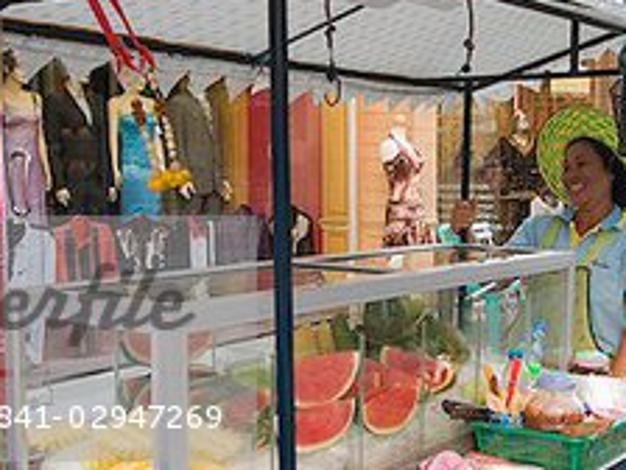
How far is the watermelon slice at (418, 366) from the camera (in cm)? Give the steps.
Opposite edges: (380, 361), (456, 375)
Actual span ≈ 20.5 cm
Span in the image = √((456 − 380)² + (375 − 361)²) = 77 px
Focal length ≈ 990 px
Distance = focal length × actual span / span in the image = 990 × 20.5 / 77 = 263.6 cm
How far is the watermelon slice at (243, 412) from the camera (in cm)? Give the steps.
Opposite edges: (221, 409), (271, 409)
Actual span ≈ 10.6 cm
Span in the image = 271 − 221 = 50 px
Distance = focal length × actual span / span in the image = 990 × 10.6 / 50 = 209.9 cm
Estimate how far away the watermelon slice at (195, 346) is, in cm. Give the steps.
Opposite edges: (120, 345), (211, 346)
Actual span ≈ 18.0 cm
Span in the image = √((211 − 120)² + (346 − 345)²) = 91 px
Distance = focal length × actual span / span in the image = 990 × 18.0 / 91 = 195.8 cm
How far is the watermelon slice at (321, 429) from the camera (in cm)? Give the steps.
Opposite edges: (295, 422), (352, 422)
Actual span ≈ 13.3 cm
Span in the image = 352 − 295 = 57 px
Distance = focal length × actual span / span in the image = 990 × 13.3 / 57 = 231.0 cm
